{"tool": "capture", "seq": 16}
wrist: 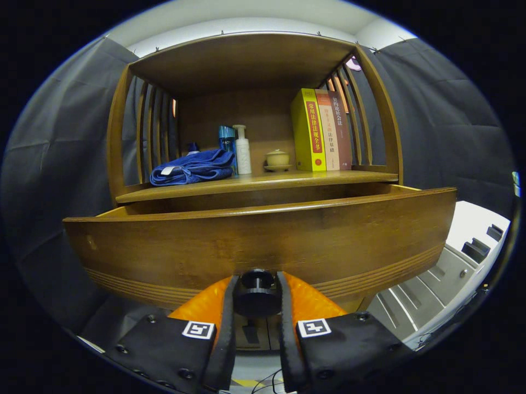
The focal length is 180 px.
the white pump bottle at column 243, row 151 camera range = 57.5 cm
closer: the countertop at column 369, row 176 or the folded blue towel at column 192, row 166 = The countertop
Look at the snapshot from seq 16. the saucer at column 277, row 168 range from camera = 55.9 cm
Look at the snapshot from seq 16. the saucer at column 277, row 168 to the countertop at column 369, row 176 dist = 31.9 cm
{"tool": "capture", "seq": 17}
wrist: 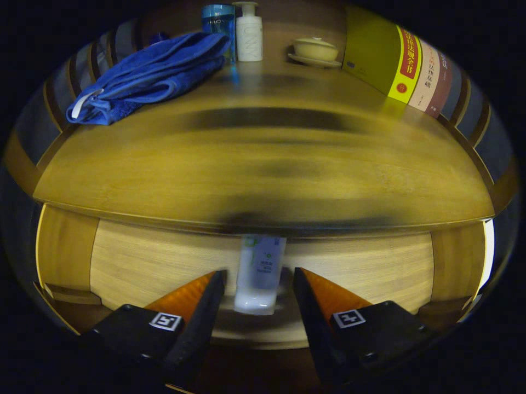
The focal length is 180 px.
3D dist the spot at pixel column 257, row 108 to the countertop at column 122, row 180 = 9.5 cm
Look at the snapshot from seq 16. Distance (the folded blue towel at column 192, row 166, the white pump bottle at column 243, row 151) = 25.7 cm
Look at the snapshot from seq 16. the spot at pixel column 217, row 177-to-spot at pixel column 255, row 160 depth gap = 24.3 cm
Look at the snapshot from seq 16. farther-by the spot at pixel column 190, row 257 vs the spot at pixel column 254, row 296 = 4.0 cm
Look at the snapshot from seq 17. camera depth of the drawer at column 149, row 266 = 13.6 cm
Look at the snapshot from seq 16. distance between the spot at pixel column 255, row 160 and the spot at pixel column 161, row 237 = 52.6 cm
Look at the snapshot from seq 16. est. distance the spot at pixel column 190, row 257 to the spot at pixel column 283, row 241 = 8.7 cm
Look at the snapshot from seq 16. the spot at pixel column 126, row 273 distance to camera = 14.9 cm
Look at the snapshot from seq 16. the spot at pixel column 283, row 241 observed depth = 14.7 cm
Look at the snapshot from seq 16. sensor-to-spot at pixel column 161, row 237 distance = 14.3 cm
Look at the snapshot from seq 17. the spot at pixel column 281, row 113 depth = 9.9 cm
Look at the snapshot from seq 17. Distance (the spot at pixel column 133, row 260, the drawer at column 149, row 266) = 2.2 cm
